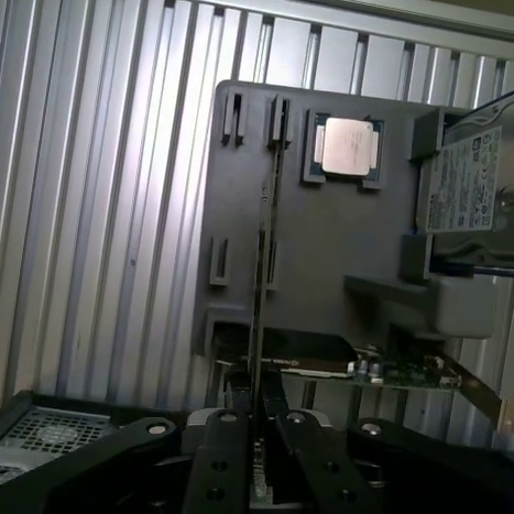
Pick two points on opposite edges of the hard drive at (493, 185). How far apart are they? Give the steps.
Real span ≈ 10.2 cm
Opposite edges: (493, 102), (493, 268)
Span in pixels = 268 - 102 = 166 px
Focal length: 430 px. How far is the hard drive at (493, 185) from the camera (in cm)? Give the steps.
Depth = focal length * real span / span in pixels = 430 * 10.2 / 166 = 26.4 cm
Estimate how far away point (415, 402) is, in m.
0.357
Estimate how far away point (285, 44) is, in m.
0.344
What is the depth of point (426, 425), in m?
0.357
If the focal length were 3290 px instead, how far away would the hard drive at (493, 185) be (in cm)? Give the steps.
Depth = focal length * real span / span in pixels = 3290 * 10.2 / 166 = 202.2 cm
